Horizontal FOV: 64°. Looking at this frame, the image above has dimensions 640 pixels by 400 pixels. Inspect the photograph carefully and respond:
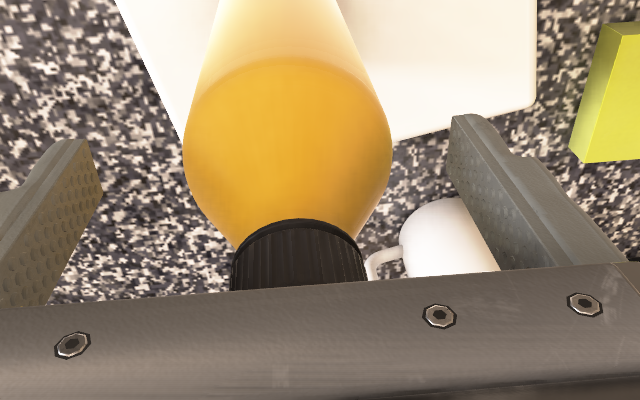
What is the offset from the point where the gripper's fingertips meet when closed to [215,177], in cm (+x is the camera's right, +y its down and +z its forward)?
(-1.4, 0.8, -2.3)

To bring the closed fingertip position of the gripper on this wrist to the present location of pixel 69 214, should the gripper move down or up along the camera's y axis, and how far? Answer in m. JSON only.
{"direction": "down", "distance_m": 0.018}

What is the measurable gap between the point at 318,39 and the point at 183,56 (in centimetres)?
19.2

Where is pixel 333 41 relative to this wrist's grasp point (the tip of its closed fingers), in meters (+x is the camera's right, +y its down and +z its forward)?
(0.019, -0.039, 0.011)

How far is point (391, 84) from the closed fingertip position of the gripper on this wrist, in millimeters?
214

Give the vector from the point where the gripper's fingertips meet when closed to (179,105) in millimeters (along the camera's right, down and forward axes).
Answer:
(-82, -50, 190)

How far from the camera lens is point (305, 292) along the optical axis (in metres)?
0.077

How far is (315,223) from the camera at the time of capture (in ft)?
0.378

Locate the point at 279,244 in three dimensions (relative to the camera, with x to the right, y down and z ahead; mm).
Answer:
(-9, 9, 110)

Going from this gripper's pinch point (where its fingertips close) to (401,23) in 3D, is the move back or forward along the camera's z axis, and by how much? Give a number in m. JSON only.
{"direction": "forward", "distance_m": 0.169}

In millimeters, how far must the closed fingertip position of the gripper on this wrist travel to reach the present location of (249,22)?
53

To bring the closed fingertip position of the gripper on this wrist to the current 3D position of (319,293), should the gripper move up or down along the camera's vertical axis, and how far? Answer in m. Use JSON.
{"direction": "down", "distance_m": 0.028}

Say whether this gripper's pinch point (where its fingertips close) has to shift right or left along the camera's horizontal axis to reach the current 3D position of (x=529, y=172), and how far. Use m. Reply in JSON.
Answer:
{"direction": "right", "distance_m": 0.066}

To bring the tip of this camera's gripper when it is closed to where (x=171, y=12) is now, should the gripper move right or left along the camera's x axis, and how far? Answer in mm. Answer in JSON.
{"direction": "left", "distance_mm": 77}

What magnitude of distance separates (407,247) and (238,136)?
313mm

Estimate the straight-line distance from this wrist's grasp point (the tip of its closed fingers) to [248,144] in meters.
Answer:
0.028

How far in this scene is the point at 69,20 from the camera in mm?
331

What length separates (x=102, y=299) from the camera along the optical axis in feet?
1.569

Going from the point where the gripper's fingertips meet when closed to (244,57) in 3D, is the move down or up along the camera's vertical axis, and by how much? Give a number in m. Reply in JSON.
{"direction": "up", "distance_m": 0.028}

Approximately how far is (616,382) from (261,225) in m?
0.080
